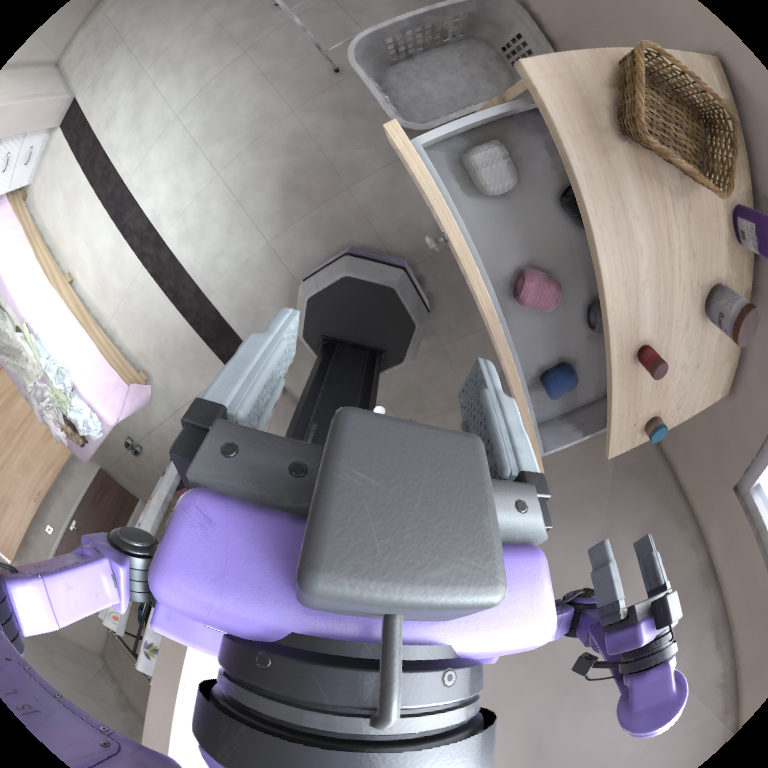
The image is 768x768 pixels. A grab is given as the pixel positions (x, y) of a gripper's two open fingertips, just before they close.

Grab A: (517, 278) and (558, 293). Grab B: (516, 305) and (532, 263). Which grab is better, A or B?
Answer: B

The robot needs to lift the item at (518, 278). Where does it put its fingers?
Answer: [[526, 309], [545, 267]]

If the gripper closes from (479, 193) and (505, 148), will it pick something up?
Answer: No

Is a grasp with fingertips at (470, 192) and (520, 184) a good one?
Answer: Yes

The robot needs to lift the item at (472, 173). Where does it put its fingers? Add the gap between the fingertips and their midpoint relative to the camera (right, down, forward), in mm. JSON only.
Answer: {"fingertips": [[463, 177], [512, 157]], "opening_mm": 87, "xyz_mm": [158, -330, 351]}

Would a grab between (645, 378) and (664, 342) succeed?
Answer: Yes

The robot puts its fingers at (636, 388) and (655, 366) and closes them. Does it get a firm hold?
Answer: No

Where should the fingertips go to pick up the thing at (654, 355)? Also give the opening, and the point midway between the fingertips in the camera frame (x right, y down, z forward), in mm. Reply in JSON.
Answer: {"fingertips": [[641, 372], [661, 349]], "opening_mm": 56, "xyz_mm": [455, -39, 364]}

